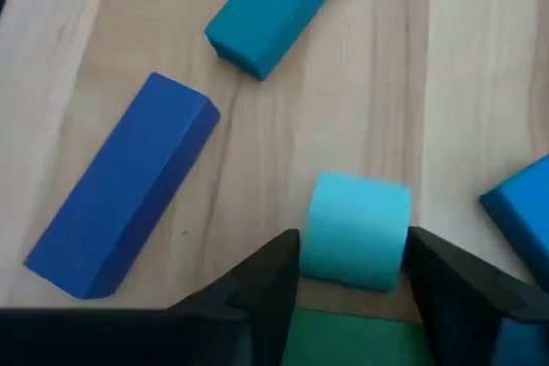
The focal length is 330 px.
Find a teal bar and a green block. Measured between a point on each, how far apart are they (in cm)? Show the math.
Teal bar: pixel (263, 29), depth ≈ 10.8 cm
Green block: pixel (347, 341), depth ≈ 8.5 cm
Offset across the image ≈ 9.5 cm
Depth offset = 10.8 - 8.5 = 2.3 cm
Distance = sqrt(offset across the image^2 + depth offset^2) = sqrt(9.5^2 + 2.3^2) = 9.8 cm
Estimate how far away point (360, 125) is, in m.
0.11
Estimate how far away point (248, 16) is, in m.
0.11
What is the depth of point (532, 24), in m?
0.12
